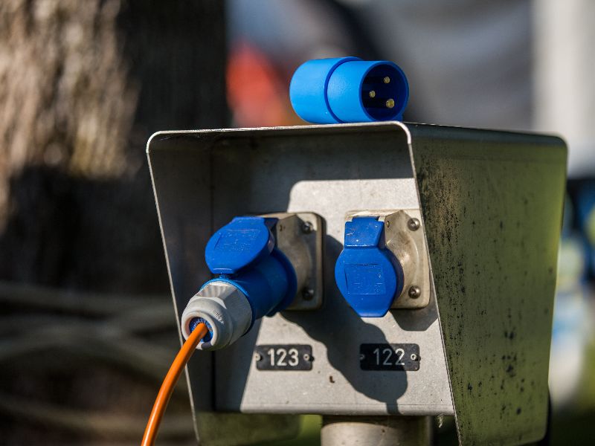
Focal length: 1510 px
dist the blue cee plug at 349,90 to the white plastic connector nut at 219,314: 7.5 inches.
the white plastic connector nut_width: 1.8 inches.
the blue cee plug at 349,90 width estimate: 1.9 inches.
